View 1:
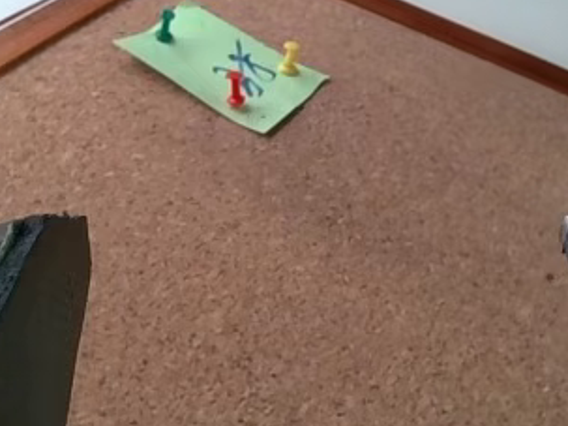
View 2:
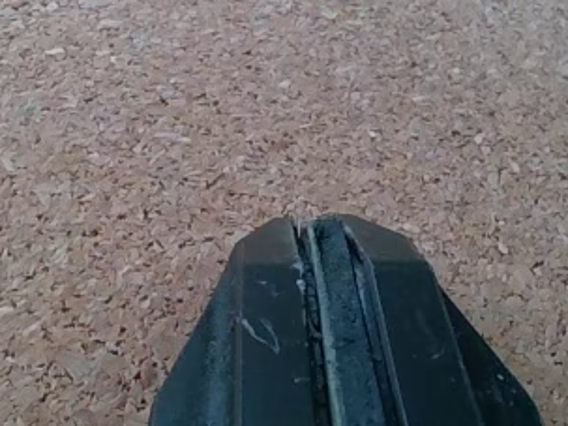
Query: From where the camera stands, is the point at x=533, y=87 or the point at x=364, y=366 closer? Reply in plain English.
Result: When the point at x=533, y=87 and the point at x=364, y=366 are compared by distance to the camera, the closer is the point at x=364, y=366.
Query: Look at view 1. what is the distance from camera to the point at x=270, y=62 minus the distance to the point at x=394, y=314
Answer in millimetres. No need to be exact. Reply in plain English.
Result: The additional distance from the camera to the point at x=270, y=62, beyond the point at x=394, y=314, is 82 mm.
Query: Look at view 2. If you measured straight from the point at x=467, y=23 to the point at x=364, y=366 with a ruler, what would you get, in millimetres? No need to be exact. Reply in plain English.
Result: The actual distance between the point at x=467, y=23 and the point at x=364, y=366 is close to 112 mm.
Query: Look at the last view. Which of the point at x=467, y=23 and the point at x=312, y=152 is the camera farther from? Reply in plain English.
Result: Between the point at x=467, y=23 and the point at x=312, y=152, the object deeper in the scene is the point at x=467, y=23.
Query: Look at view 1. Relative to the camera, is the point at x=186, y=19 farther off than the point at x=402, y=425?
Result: yes
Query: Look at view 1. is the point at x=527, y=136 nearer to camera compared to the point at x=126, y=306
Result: no
